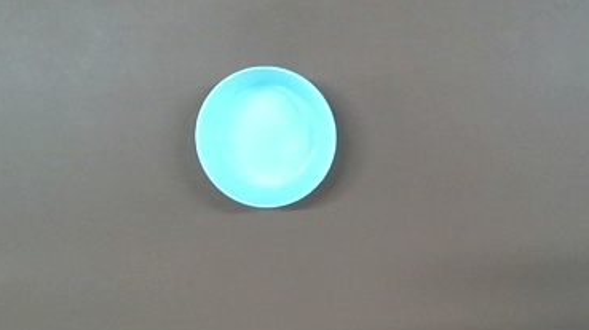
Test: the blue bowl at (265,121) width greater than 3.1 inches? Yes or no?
Yes.
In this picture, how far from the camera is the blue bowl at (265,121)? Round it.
Roughly 22 inches.
